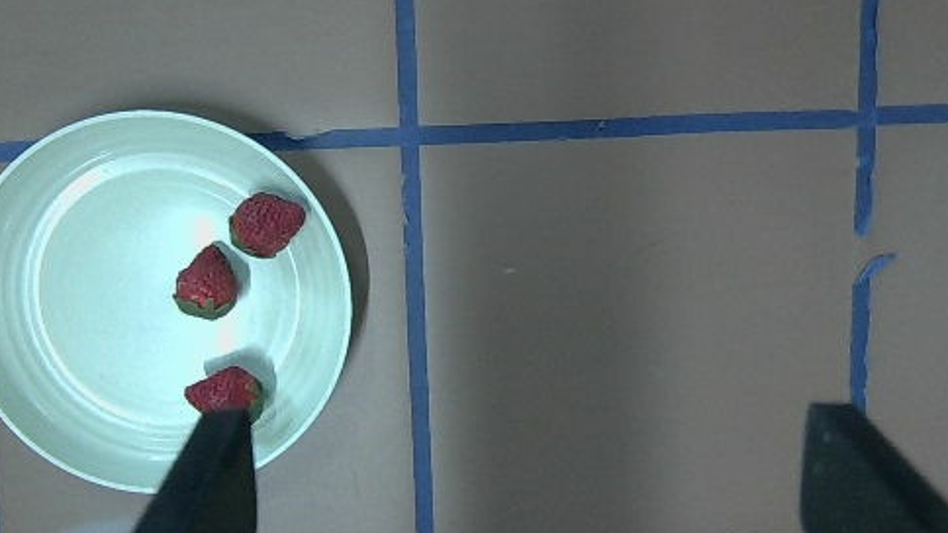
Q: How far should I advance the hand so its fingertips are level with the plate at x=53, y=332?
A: about 300 mm
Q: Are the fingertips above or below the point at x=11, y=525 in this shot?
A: above
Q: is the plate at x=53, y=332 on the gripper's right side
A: no
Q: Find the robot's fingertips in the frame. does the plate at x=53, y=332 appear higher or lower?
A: higher
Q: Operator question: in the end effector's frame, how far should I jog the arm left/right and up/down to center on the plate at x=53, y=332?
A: left: 230 mm; down: 90 mm
